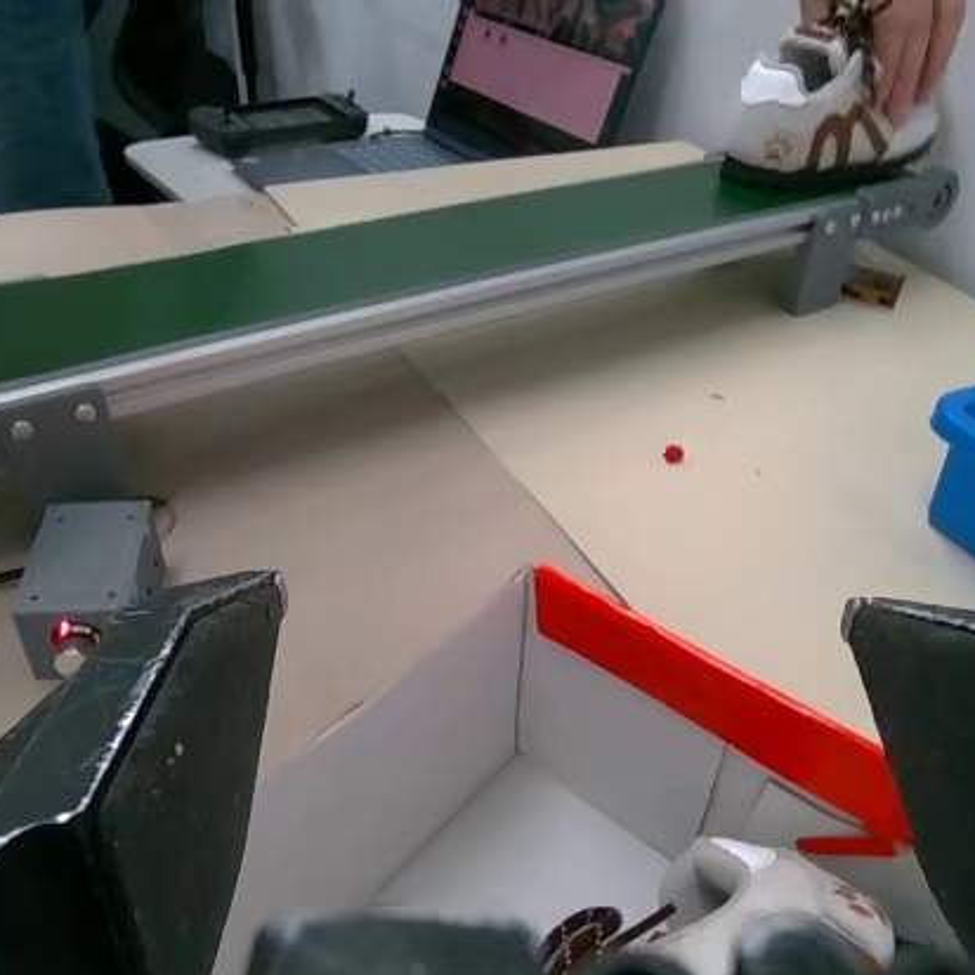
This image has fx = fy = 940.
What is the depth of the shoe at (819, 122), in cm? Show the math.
Physical size ≈ 9.1 cm
Edge pixels: (780, 55), (855, 183)
Size in the image = √((855 - 780)² + (183 - 55)²) = 148 px
Depth = focal length × physical size / size in the image = 940 × 9.1 / 148 = 57.8 cm
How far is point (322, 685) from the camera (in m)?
0.334
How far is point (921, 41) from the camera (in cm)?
54.4
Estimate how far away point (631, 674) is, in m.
0.252
